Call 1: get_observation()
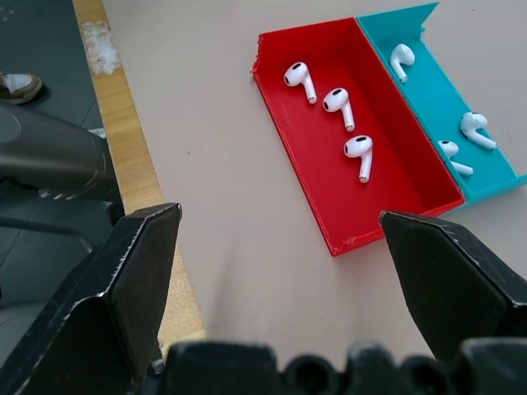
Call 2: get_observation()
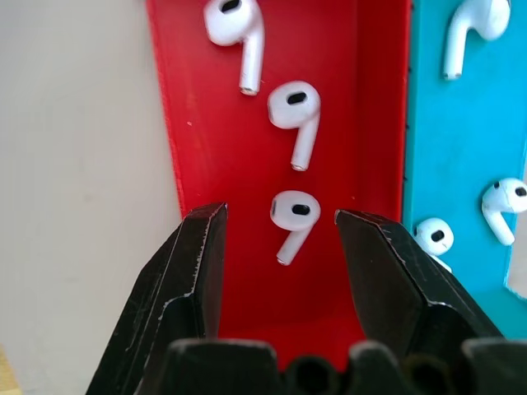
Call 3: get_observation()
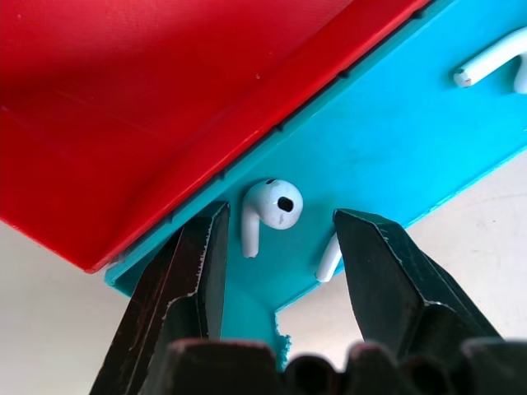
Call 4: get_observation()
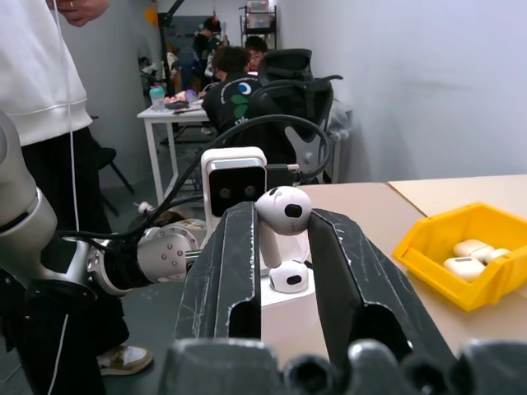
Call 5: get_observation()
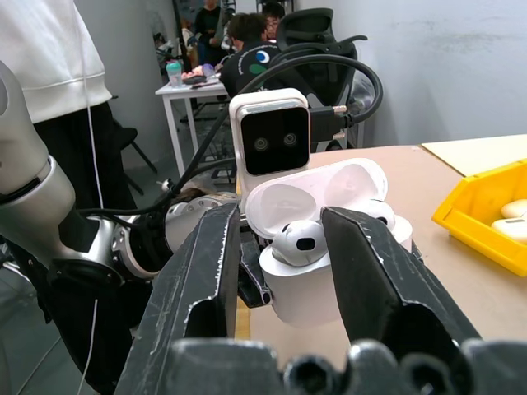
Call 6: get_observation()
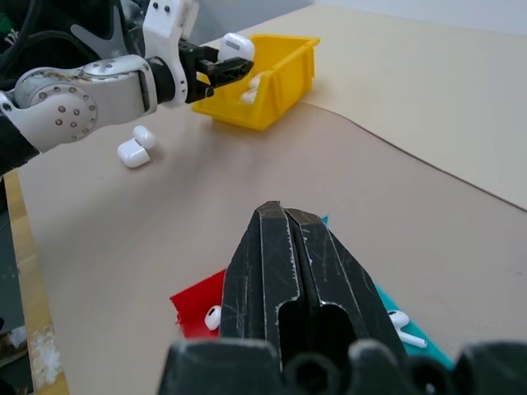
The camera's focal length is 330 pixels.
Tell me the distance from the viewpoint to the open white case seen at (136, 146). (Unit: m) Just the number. 0.419
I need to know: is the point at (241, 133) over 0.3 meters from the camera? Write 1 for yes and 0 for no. 1
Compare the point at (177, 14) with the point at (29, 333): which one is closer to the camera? point at (29, 333)
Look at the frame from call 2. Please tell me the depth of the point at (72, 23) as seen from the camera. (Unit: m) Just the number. 0.103
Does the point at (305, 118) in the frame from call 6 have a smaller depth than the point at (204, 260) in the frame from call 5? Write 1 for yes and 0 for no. 0
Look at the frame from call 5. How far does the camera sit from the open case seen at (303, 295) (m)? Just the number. 0.117
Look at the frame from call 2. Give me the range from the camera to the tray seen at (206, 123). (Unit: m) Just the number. 0.115
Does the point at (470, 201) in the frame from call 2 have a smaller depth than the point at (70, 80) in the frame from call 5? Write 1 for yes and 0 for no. 1
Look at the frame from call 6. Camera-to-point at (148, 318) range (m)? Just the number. 0.260
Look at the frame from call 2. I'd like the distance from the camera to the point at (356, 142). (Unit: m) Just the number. 0.122
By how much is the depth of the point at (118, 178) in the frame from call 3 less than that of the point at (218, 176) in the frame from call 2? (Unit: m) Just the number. 0.024
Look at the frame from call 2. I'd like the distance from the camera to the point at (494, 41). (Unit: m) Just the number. 0.120
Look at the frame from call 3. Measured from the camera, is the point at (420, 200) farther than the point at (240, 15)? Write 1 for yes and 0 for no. 1
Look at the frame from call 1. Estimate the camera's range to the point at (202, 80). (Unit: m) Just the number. 0.234
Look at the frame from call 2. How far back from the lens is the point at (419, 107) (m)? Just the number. 0.123
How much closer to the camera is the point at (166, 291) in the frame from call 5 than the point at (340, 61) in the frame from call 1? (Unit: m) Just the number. 0.185
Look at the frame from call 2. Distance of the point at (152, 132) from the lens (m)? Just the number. 0.114
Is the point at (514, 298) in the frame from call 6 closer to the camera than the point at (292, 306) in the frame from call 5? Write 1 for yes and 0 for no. 0
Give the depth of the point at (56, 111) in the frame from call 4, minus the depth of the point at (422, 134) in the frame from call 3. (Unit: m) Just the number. 0.633
